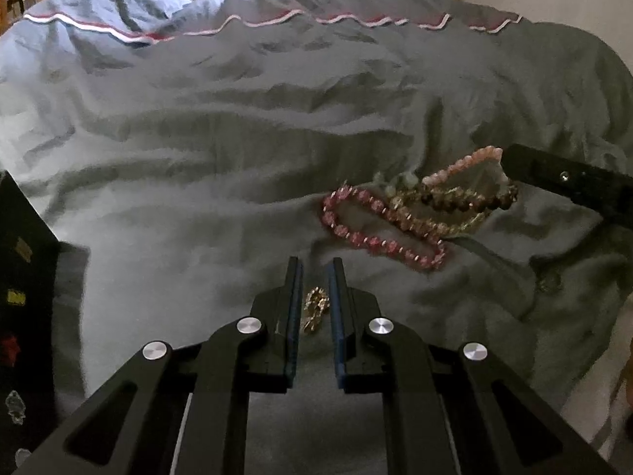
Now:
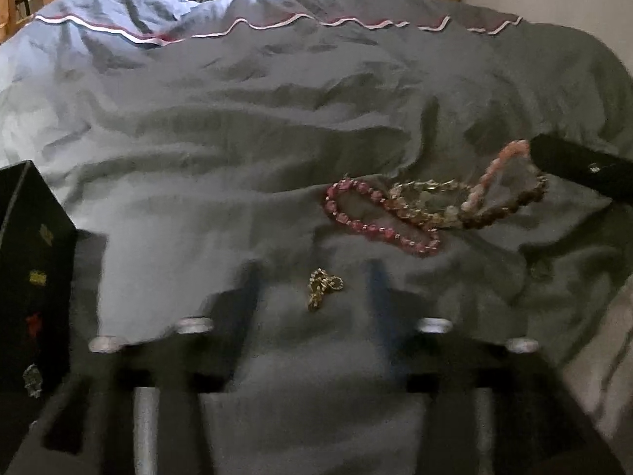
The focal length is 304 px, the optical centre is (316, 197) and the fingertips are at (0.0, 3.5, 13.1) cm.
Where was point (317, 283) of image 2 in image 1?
[314, 304]
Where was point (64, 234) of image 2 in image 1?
[45, 247]
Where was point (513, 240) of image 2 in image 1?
[522, 252]
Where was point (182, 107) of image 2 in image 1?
[170, 109]
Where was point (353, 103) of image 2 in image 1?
[352, 105]
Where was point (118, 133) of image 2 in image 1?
[102, 138]
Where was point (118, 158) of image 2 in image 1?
[100, 165]
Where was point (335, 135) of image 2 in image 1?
[332, 139]
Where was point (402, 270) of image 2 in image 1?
[406, 287]
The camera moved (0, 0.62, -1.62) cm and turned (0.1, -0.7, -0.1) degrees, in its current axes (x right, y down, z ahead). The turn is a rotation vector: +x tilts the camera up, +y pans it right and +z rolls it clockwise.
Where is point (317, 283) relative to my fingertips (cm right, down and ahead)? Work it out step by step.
Match in image 1: (314, 304)
Lens distortion: too large to triangulate
Depth by eye ≈ 15.9 cm
Right of the camera = (x - centre x) * depth / focal length = (317 - 316) * 15.9 / 304 = 0.1 cm
Down from the camera = (y - centre y) * depth / focal length = (283 - 197) * 15.9 / 304 = 4.5 cm
Offset = (right, down, depth) - fingertips = (0.1, 4.5, 15.9) - (0.0, 3.5, 13.1) = (0.1, 1.0, 2.8) cm
Between the fingers? no
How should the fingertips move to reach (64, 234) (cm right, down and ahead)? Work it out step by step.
Match in image 1: (45, 247)
Lens distortion: too large to triangulate
Depth by eye ≈ 13.9 cm
Right of the camera ≈ -15.7 cm
Down from the camera ≈ 2.3 cm
Offset = (right, down, depth) - fingertips = (-15.7, 2.3, 13.9) - (0.0, 3.5, 13.1) = (-15.7, -1.2, 0.8) cm
Between the fingers? no
